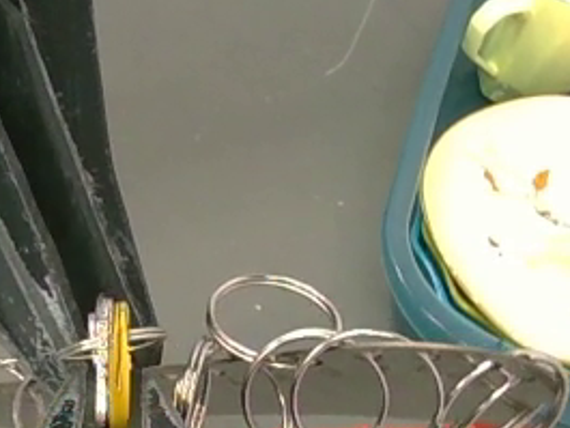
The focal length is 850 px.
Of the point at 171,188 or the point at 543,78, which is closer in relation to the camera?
the point at 171,188

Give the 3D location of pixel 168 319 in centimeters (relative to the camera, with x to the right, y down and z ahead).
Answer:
(-7.3, 6.6, 52.0)

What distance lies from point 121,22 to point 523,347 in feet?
1.264

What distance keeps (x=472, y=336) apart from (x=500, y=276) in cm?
9.4

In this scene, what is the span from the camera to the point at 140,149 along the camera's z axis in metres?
0.596

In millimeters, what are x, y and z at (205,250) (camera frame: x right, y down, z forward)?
(-53, 24, 557)

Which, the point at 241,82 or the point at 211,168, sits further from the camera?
the point at 241,82

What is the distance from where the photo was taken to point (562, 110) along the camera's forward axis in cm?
61.0

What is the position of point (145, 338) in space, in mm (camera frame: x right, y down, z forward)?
(-26, 23, 156)

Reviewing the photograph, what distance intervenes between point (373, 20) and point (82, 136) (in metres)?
0.594

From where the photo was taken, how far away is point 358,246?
0.583m

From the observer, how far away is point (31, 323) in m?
0.155

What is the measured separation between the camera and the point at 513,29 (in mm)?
613

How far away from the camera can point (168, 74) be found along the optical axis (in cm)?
64.5

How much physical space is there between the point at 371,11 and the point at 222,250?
278 millimetres

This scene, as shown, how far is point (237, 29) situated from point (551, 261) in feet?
0.982

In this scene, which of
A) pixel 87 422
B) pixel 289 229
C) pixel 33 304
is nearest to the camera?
pixel 87 422

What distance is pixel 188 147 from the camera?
60.6 cm

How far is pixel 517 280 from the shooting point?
545mm

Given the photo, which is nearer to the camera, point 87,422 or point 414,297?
point 87,422

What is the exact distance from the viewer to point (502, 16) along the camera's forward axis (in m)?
0.594

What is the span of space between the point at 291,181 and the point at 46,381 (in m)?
0.455

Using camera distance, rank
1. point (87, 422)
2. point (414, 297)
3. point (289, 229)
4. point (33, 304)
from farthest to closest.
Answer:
point (289, 229) → point (414, 297) → point (33, 304) → point (87, 422)
